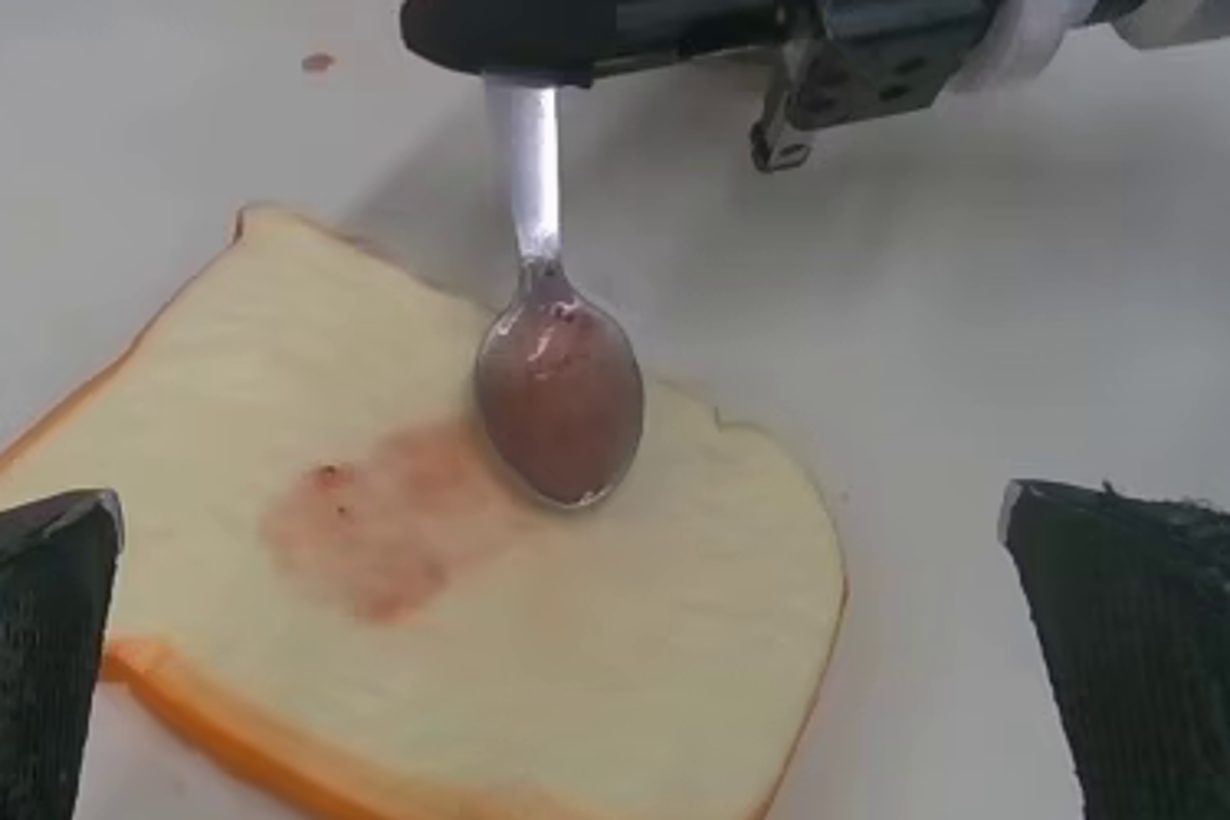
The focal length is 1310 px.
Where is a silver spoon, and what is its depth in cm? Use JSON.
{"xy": [559, 375], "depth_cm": 22.5}
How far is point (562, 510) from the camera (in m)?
0.23
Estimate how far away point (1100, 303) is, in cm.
30.5
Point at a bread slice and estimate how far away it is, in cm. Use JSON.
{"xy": [447, 667], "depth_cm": 20.6}
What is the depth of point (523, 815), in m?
0.19
